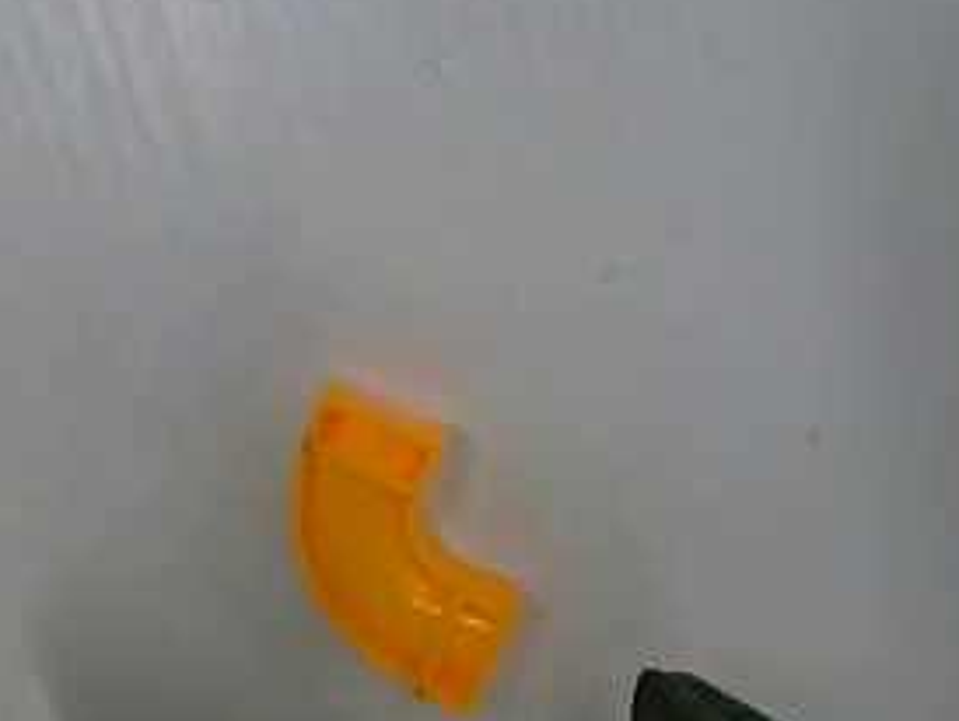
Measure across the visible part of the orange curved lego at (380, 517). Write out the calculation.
Physical size ≈ 4.4 cm
Opposite edges: (324, 388), (466, 712)
Apparent size = √((466 - 324)² + (712 - 388)²) = 354 px
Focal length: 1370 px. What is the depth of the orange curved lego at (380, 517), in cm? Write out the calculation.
Depth = focal length × physical size / apparent size = 1370 × 4.4 / 354 = 17.0 cm
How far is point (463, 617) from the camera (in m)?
0.169
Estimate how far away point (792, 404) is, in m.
0.158
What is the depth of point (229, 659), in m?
0.183
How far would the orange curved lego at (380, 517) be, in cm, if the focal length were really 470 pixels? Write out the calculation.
Depth = focal length × physical size / apparent size = 470 × 4.4 / 354 = 5.8 cm
